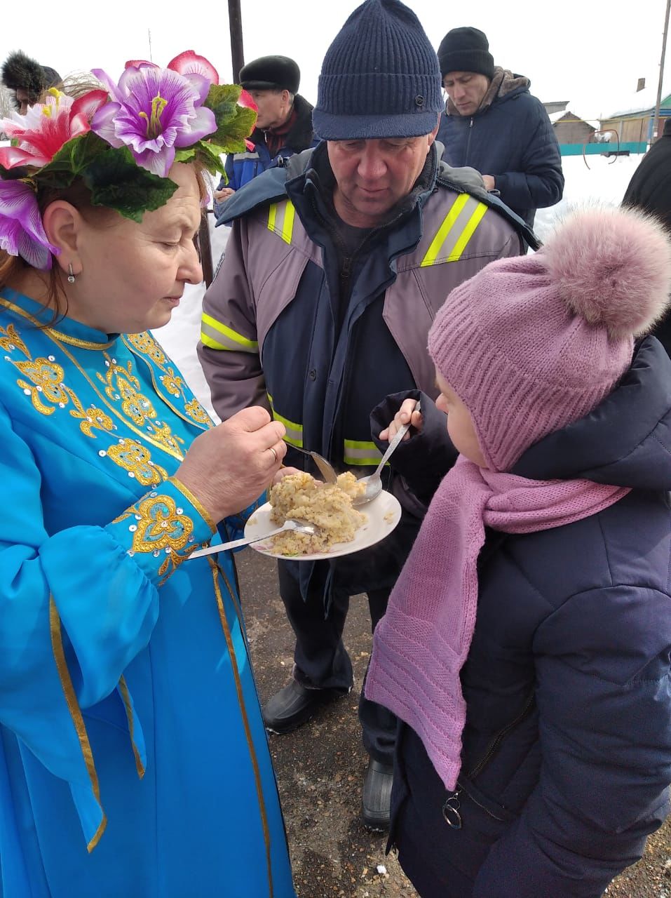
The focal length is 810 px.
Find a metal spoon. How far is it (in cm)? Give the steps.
Location: (256, 539)
Opposite edges: (186, 557), (315, 523)
Span in the image = sqrt((315 - 186)**2 + (557 - 523)**2) = 133 px
True span ~ 18.1 cm
Distance from the camera = focal length * true span / span in the image = 810 * 18.1 / 133 = 110.2 cm
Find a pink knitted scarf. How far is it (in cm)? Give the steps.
Location: (452, 595)
Opposite edges: (398, 714), (517, 477)
Span in the image = sqrt((517 - 398)**2 + (714 - 477)**2) = 265 px
True span ~ 31.3 cm
Distance from the camera = focal length * true span / span in the image = 810 * 31.3 / 265 = 95.7 cm
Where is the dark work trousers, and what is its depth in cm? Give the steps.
Location: (334, 658)
Opposite edges: (281, 561), (390, 764)
Span in the image = sqrt((390 - 281)**2 + (764 - 561)**2) = 230 px
True span ~ 45.1 cm
Distance from the camera = focal length * true span / span in the image = 810 * 45.1 / 230 = 158.8 cm
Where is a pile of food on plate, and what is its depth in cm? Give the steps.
Location: (315, 512)
Opposite edges: (273, 523), (364, 490)
Span in the image = sqrt((364 - 273)**2 + (523 - 490)**2) = 97 px
True span ~ 13.6 cm
Distance from the camera = focal length * true span / span in the image = 810 * 13.6 / 97 = 113.6 cm
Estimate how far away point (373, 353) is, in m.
1.293
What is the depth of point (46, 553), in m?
0.801
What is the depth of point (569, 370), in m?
0.824
